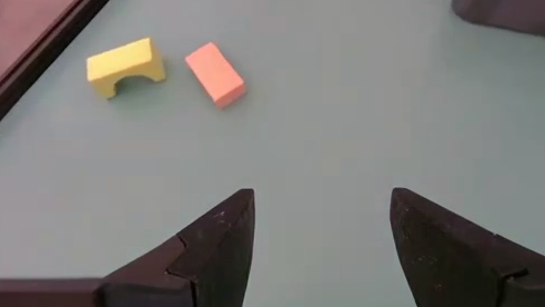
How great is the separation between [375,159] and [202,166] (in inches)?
5.40

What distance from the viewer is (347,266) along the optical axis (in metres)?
0.241

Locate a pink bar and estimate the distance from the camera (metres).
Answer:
(214, 73), 0.313 metres

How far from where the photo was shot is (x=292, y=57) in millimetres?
325

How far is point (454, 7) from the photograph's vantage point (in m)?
0.302

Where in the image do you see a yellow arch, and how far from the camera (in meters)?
(125, 65), 0.318 meters

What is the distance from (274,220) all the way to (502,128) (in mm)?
183

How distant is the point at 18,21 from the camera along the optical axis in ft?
6.001

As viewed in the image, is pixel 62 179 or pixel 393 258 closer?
pixel 393 258

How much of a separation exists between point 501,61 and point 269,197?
0.218m

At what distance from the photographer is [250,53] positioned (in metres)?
0.335

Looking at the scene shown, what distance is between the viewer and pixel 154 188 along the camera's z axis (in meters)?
0.294

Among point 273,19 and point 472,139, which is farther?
point 273,19

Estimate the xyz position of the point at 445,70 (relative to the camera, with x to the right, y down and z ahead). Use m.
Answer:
(0.143, -0.068, 0.289)

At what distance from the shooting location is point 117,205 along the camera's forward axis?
29.4 cm

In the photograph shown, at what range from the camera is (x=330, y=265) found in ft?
0.800

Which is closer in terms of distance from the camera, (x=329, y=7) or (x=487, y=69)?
(x=487, y=69)

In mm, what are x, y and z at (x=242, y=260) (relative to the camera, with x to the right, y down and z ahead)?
(-7, 26, 89)

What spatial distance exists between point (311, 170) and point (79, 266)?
189 millimetres
